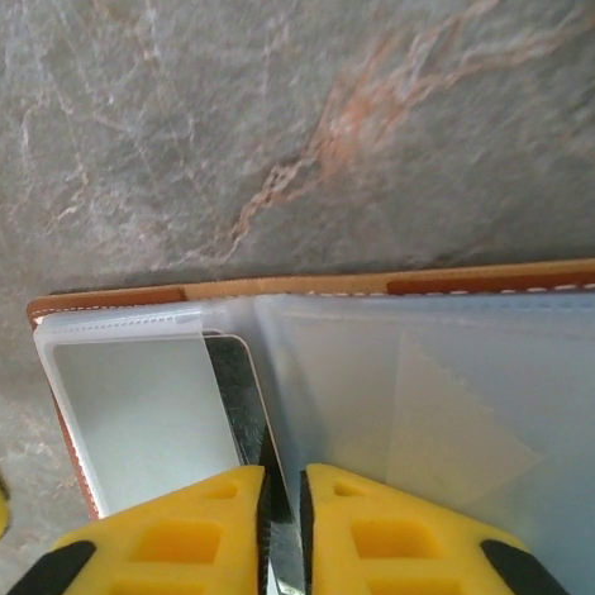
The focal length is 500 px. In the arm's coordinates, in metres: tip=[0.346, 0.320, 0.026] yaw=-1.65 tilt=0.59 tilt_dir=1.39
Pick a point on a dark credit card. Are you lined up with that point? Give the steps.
Dark credit card: at (241, 386)
Where the gripper would land: (288, 485)
Gap right in the image ≈ -0.010 m
Gap up in the image ≈ 0.019 m
Image right, in the arm's axes = (cos(yaw), sin(yaw)) = (cos(-1.65), sin(-1.65)) = (-0.079, -0.997)
Image up, in the arm's axes = (-sin(yaw), cos(yaw)) = (0.997, -0.079)
Move = gap right × image right + gap up × image up = -0.010 × (-0.079, -0.997) + 0.019 × (0.997, -0.079) = (0.020, 0.008) m
Goal = tip + move = (0.346, 0.320) + (0.020, 0.008) = (0.366, 0.328) m
Length of the move = √(0.020² + 0.008²) = 0.022 m
Lined up (within 0.02 m)? 0.022 ≥ 0.02, so no
